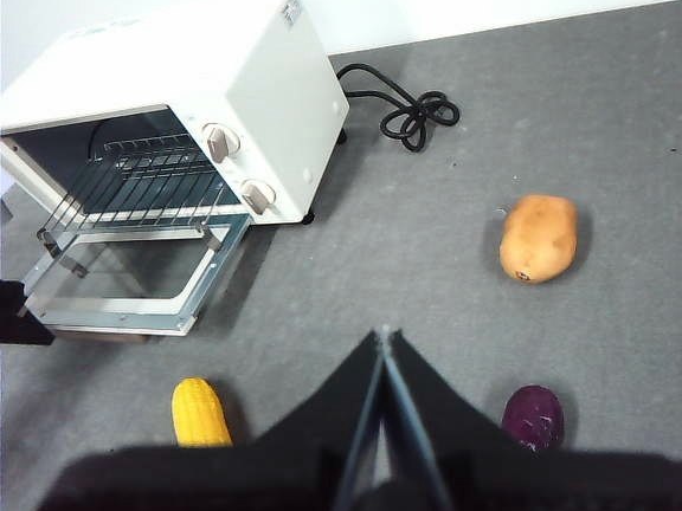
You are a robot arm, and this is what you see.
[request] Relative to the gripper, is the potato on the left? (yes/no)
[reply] No
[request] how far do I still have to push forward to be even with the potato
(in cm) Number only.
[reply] 30.4
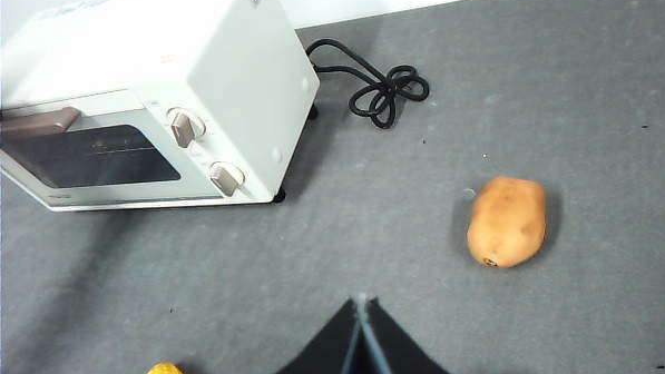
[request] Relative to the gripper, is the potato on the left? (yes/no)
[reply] No
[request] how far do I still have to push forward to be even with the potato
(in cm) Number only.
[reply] 27.0
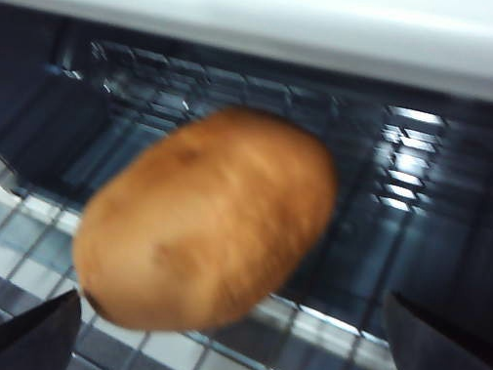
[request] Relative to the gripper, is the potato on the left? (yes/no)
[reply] Yes
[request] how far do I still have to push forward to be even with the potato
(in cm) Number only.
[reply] 1.7
